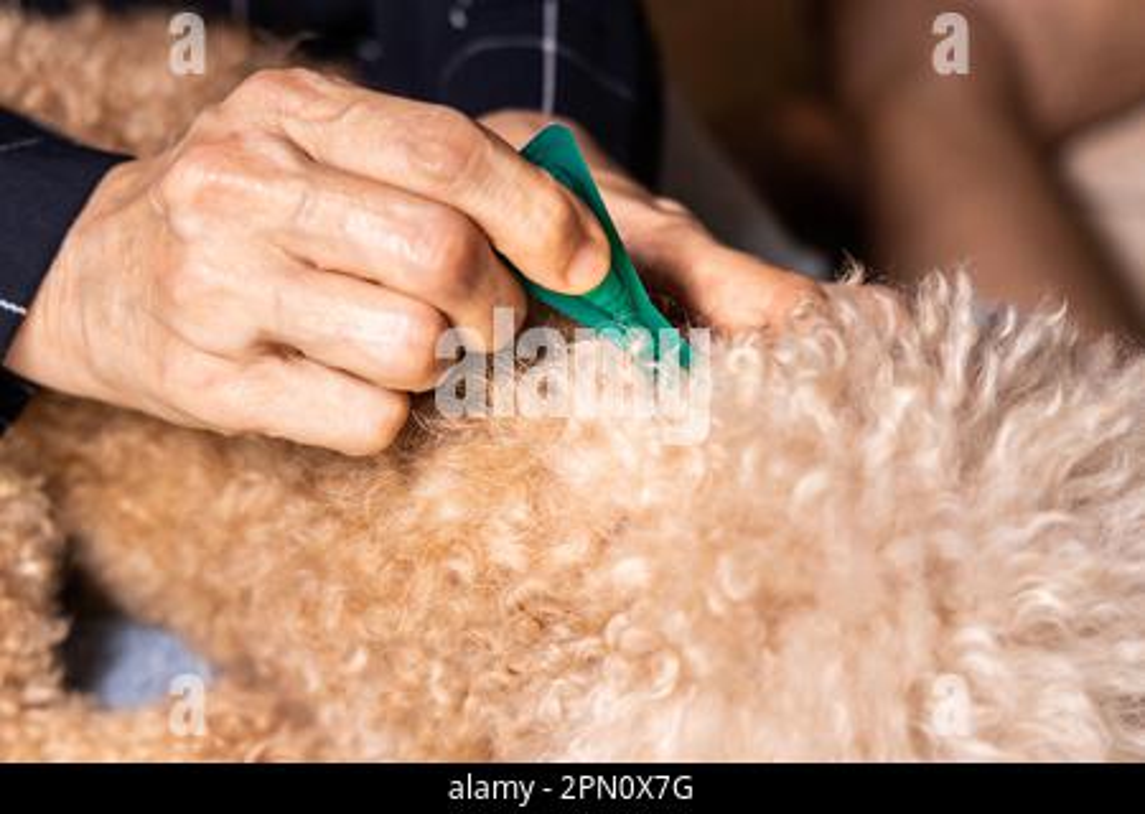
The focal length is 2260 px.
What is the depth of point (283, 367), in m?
0.53
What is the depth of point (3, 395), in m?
0.63
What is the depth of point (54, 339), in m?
0.60
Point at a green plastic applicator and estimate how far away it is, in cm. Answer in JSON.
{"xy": [622, 281], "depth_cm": 52.1}
